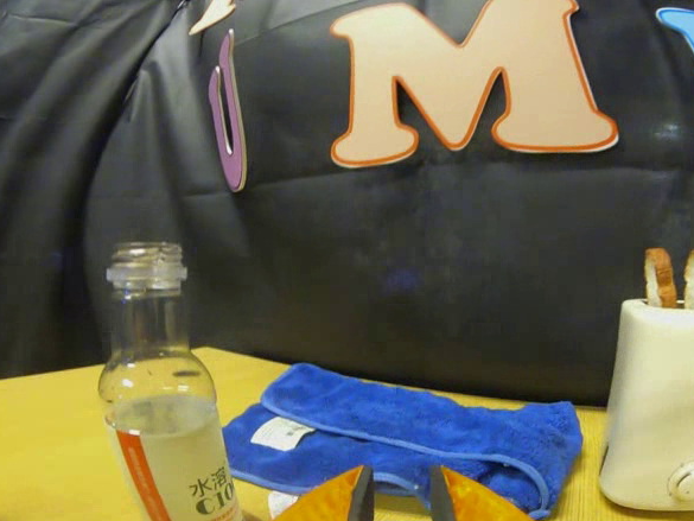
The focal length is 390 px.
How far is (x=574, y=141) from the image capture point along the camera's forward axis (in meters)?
0.360

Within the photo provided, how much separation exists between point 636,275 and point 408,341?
1.022 feet

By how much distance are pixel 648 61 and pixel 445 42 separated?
27.2 cm

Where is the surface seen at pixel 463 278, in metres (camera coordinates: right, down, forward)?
(0.142, 0.023, 0.447)

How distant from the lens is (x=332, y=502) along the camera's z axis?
0.094 m

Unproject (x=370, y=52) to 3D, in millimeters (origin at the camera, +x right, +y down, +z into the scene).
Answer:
(20, -355, 490)

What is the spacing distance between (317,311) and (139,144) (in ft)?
2.639

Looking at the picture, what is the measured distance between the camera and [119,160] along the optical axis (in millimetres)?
914

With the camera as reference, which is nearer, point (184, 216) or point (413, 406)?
point (413, 406)

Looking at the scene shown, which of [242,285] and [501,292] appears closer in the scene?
[501,292]

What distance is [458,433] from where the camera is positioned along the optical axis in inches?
10.55

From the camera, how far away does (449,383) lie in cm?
47.4

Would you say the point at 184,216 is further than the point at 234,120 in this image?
Yes

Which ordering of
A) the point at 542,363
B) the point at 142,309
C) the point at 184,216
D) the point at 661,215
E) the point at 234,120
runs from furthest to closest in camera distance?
the point at 184,216
the point at 234,120
the point at 542,363
the point at 661,215
the point at 142,309

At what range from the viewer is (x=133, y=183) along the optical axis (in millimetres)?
904

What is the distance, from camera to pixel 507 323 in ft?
1.378

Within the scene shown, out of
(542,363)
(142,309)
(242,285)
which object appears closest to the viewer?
(142,309)

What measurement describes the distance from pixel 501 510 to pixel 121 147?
3.892 ft

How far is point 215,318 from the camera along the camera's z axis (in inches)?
28.81

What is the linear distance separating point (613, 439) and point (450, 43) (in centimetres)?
54.4

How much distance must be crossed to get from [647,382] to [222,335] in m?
0.718

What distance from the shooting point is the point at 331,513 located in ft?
0.286

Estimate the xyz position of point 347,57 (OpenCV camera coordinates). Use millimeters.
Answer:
(-14, -363, 519)
